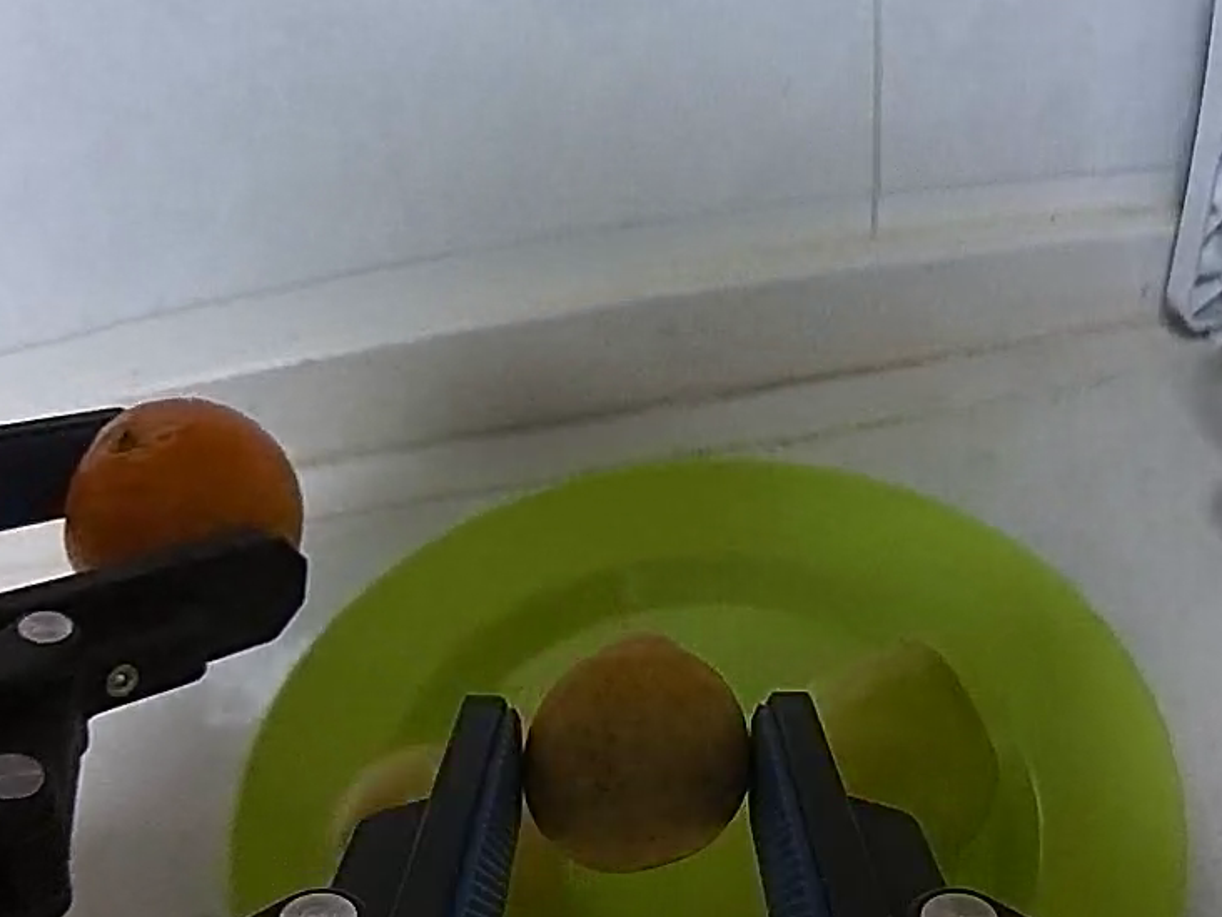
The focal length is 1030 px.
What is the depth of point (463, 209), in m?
0.32
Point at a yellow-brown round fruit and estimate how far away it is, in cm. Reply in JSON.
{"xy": [179, 468], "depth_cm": 14.5}
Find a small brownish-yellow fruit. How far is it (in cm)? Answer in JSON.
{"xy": [641, 732], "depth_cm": 11.0}
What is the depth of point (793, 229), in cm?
34.3
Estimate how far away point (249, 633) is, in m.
0.14
